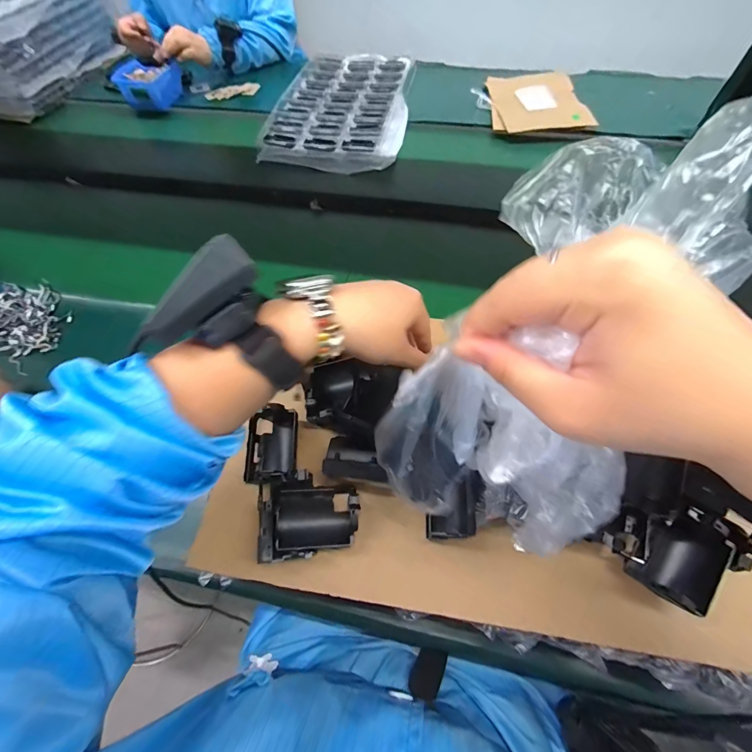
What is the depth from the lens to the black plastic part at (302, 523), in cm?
31.6
